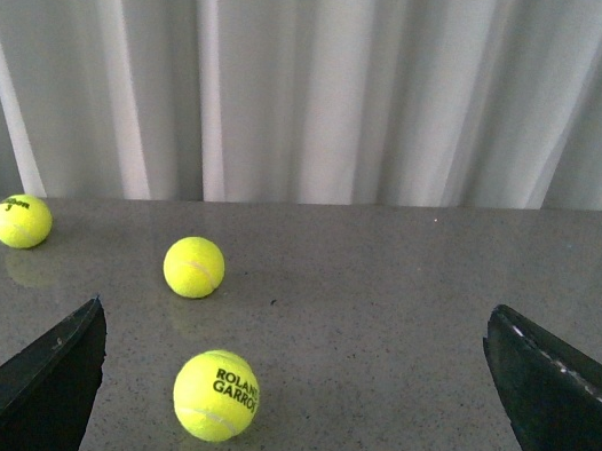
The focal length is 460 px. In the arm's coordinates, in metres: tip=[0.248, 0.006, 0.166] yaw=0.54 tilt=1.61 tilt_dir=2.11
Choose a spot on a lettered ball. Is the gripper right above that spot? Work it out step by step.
Lettered ball: at (216, 396)
Where the gripper would land: below the picture
Error right in the picture ≈ -0.038 m
Error up in the picture ≈ 0.157 m
Picture right, in the arm's axes = (cos(yaw), sin(yaw)) = (cos(0.54), sin(0.54)) = (0.858, 0.514)
Picture up, in the arm's axes = (-sin(yaw), cos(yaw)) = (-0.514, 0.858)
Move = error right × picture right + error up × picture up = -0.038 × (0.858, 0.514) + 0.157 × (-0.514, 0.858) = (-0.113, 0.115) m
Goal = tip + move = (0.248, 0.006) + (-0.113, 0.115) = (0.135, 0.121) m
Distance to move = √((-0.113)² + 0.115²) = 0.161 m
Lined up (within 0.02 m)? 0.161 ≥ 0.02, so no
